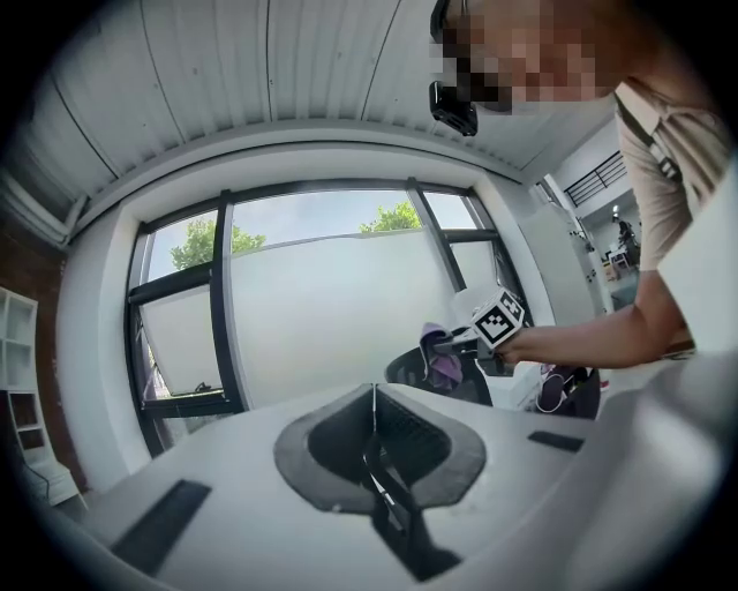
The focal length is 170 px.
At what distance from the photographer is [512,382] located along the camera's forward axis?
0.65 metres

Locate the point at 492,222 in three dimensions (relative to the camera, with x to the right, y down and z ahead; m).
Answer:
(1.467, -0.879, 1.765)

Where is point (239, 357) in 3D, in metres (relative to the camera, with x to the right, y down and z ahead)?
(-0.828, 0.392, 0.901)

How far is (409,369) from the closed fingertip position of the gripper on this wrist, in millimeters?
450

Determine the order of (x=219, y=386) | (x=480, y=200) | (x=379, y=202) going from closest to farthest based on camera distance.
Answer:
1. (x=219, y=386)
2. (x=379, y=202)
3. (x=480, y=200)

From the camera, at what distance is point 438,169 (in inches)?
59.83

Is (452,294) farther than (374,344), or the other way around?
(452,294)

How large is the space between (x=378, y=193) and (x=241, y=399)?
1974 mm

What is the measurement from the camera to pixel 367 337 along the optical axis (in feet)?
3.79

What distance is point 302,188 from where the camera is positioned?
131.5 cm

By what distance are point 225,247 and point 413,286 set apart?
56.00 inches

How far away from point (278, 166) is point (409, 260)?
1.31m

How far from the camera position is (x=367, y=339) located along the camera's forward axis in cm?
115.2

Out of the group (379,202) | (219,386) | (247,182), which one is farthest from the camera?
(379,202)

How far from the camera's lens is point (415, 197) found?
5.152 feet

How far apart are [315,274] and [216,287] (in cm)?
66.2

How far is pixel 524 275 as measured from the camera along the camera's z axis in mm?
1564

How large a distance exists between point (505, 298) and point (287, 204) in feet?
5.23

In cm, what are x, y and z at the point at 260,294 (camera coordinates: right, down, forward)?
(-74.4, 0.1, 104.5)

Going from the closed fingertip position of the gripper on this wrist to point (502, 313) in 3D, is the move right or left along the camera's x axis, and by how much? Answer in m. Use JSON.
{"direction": "right", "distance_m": 0.221}

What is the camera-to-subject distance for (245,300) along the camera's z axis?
1.01 m

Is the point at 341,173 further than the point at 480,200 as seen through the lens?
No

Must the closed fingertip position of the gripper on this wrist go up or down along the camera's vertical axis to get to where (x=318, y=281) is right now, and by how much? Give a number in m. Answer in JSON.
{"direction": "up", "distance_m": 0.148}

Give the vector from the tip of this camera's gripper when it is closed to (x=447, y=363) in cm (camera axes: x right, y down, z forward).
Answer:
(16.9, 10.5, 25.9)

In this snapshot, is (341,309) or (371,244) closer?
(341,309)

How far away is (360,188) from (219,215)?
1216 mm

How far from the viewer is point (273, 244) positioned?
115.4cm
